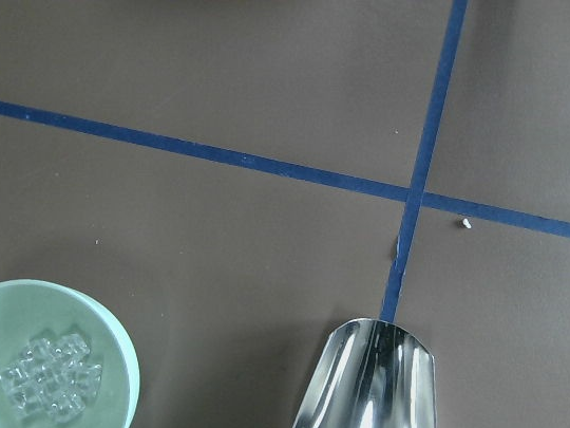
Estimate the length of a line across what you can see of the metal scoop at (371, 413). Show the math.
True size: about 9.2 cm
Endpoints: (298, 413), (434, 413)
Size in the image = 434 - 298 = 136 px
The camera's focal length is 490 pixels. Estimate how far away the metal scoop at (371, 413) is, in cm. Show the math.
Depth = focal length * true size / size in the image = 490 * 9.2 / 136 = 33.1 cm
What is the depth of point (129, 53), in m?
0.354
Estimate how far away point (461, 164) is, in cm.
33.9
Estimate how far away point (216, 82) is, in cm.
35.0
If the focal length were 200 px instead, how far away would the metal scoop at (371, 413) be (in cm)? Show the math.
Depth = focal length * true size / size in the image = 200 * 9.2 / 136 = 13.5 cm
